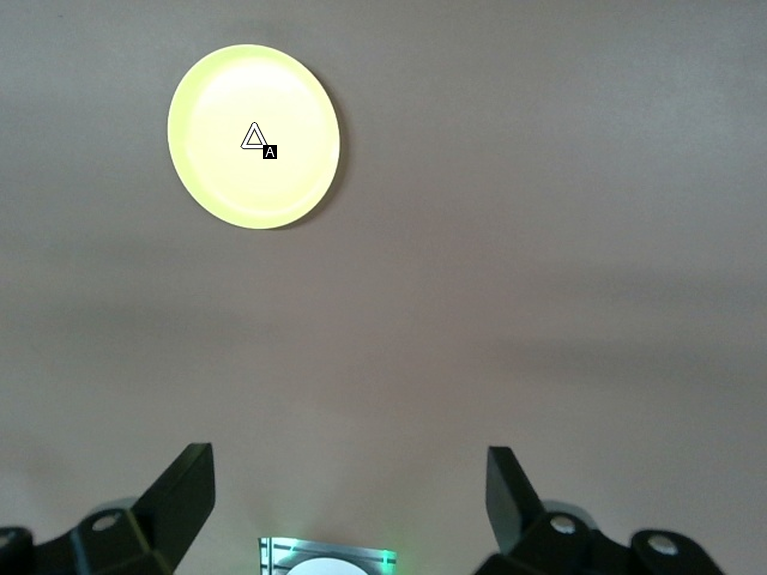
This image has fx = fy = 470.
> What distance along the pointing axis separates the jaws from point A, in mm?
358 mm more.
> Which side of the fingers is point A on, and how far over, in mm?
From here, 127 mm to the left.
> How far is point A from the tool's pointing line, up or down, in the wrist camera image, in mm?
You need 185 mm up.
